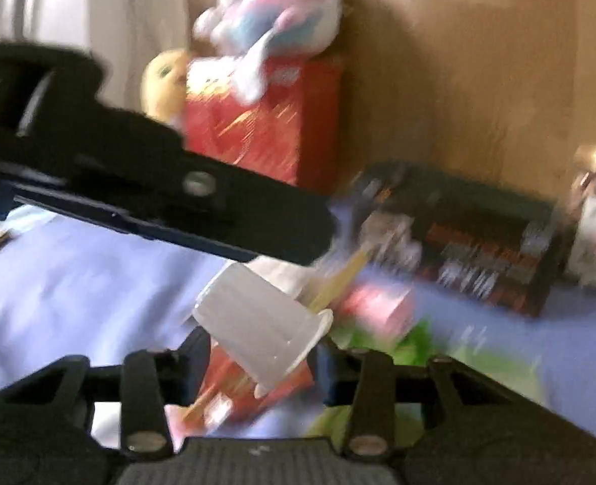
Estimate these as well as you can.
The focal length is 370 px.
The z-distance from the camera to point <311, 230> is 3 in.
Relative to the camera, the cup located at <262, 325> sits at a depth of 5 in.
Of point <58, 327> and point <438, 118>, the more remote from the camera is point <438, 118>.
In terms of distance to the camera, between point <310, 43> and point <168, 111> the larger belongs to point <168, 111>.
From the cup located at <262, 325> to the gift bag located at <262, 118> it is 15 in.
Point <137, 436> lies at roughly 2 in from the camera.
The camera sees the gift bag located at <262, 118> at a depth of 18 in.
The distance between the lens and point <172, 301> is 11 in.
